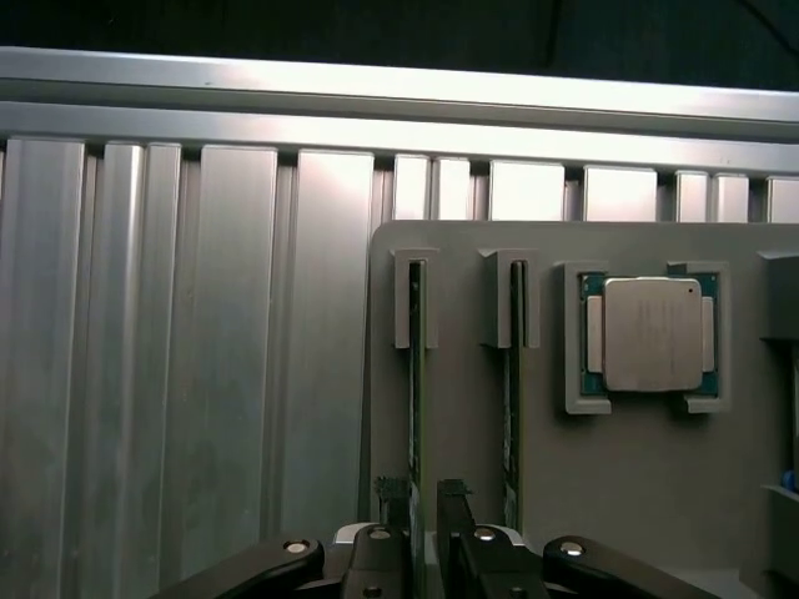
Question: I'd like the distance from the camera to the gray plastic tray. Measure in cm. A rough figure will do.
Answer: 20 cm

